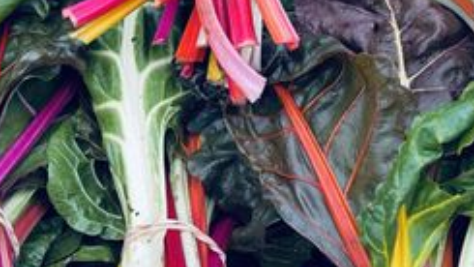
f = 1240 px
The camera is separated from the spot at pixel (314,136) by 75.5 centimeters.
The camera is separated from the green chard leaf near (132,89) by 79.4 centimeters.
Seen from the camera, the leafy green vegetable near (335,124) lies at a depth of 75.1 centimeters.
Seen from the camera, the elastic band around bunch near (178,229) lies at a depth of 74.6 centimeters.
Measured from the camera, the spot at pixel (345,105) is 74.9 centimeters away.
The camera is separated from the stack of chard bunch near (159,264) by 72.8 centimeters.
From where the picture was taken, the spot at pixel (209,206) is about 79.5 centimeters away.
